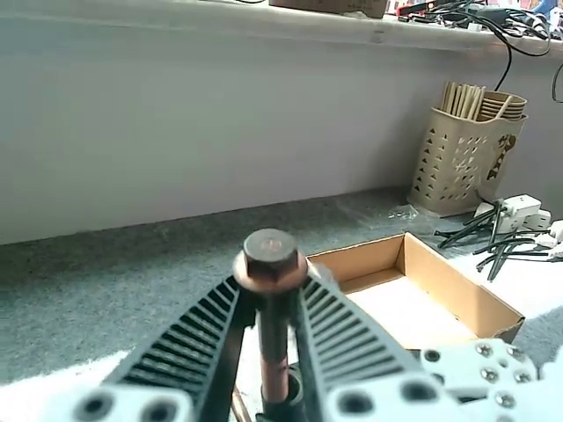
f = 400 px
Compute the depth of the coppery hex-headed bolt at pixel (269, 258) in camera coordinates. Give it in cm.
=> Roughly 10.8 cm.
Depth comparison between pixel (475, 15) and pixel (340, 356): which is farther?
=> Pixel (475, 15) is more distant.
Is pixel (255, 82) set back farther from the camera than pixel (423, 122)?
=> no
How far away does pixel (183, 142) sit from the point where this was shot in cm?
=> Roughly 49.3 cm.
